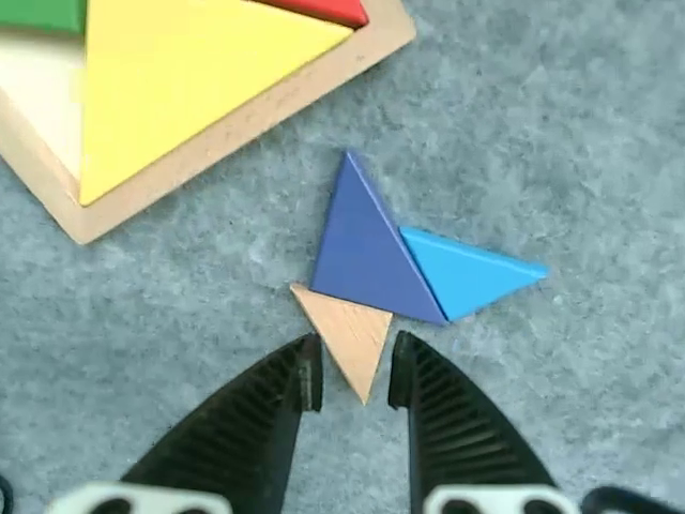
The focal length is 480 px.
Relative to the camera, pixel 508,220 sits at a depth of 6.0 in.
Pixel 627,95 appears at a camera distance of 5.5 in.
The distance between the lens and pixel 126,86 is 5.2 in.
Pixel 300,403 has a depth from the camera of 4.4 in.
From the viewpoint of this photo, pixel 262,116 is 5.3 in away.
By my estimate, pixel 96,146 is 5.5 in from the camera.
The range from the camera to pixel 496,239 is 6.1 in.
Taking depth into account, pixel 96,146 and pixel 508,220 are 4.9 in apart.
